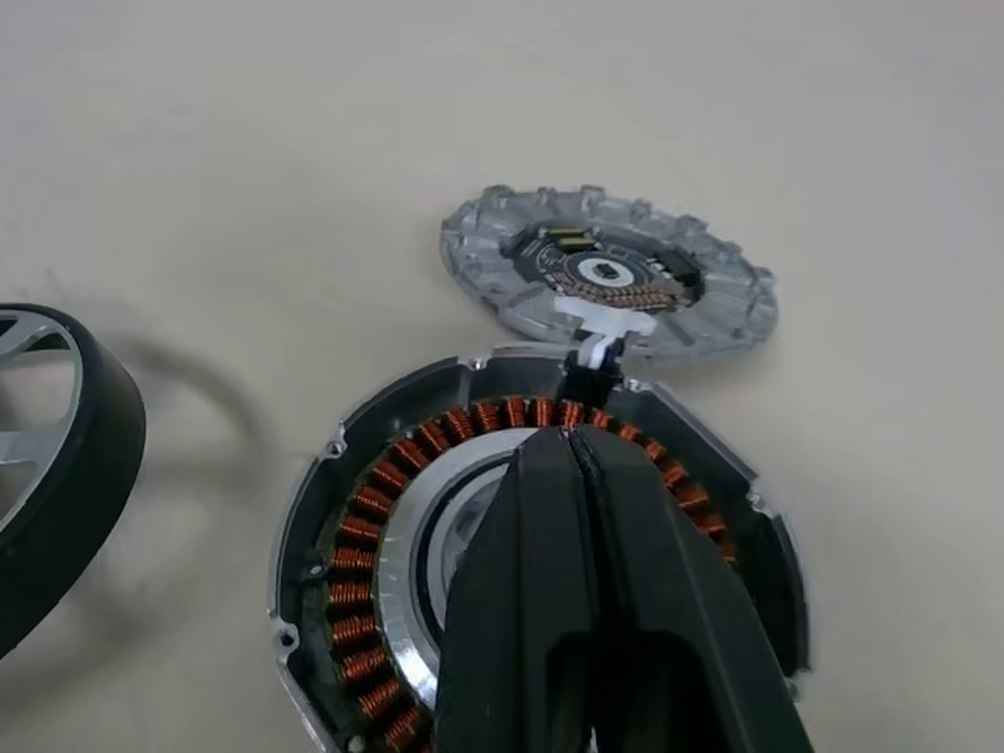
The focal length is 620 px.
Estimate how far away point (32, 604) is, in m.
0.089
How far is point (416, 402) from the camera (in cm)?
12.6
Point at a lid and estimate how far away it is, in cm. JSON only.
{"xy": [527, 250], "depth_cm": 16.9}
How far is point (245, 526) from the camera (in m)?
0.128
